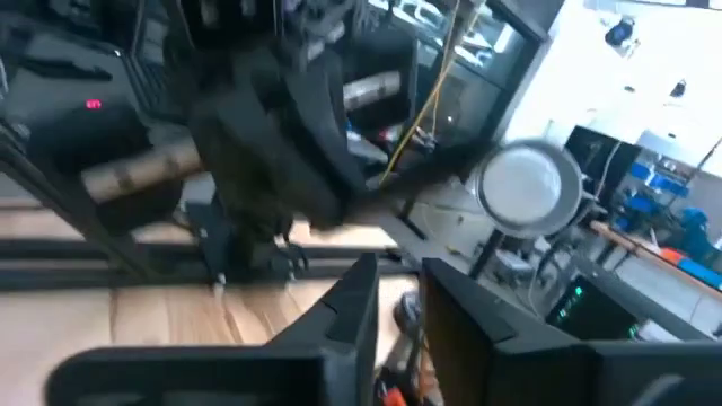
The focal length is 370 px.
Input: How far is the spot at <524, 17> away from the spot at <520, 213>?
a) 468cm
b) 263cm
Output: a
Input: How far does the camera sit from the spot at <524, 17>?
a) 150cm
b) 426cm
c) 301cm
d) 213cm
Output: b
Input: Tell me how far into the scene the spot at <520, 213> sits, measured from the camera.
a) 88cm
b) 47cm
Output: b
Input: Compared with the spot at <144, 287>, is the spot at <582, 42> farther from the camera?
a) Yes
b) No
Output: a
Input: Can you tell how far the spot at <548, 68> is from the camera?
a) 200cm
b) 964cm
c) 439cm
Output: c
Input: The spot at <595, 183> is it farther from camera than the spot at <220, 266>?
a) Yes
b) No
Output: a
